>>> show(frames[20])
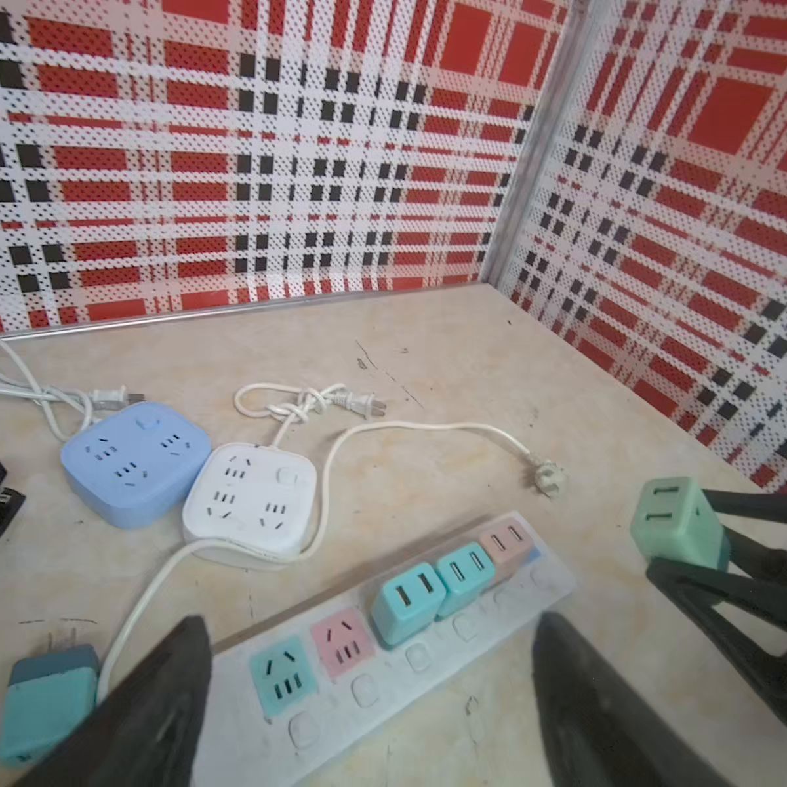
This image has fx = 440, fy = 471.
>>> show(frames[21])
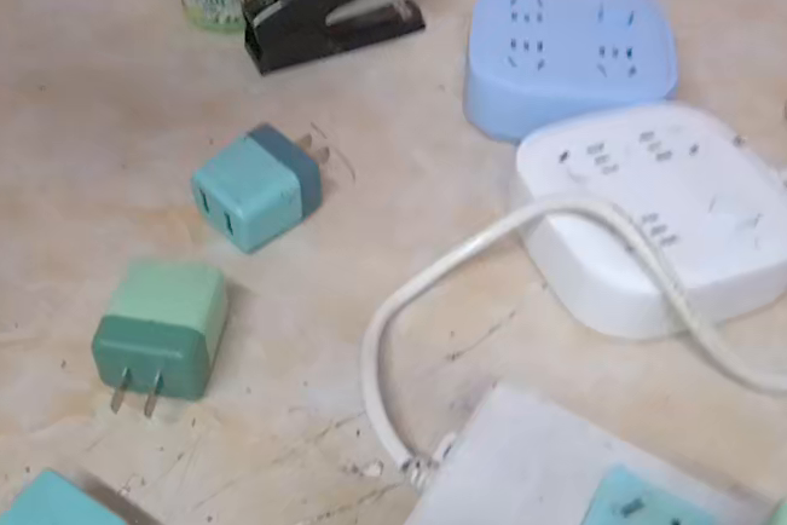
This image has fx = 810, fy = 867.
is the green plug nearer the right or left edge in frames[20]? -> right
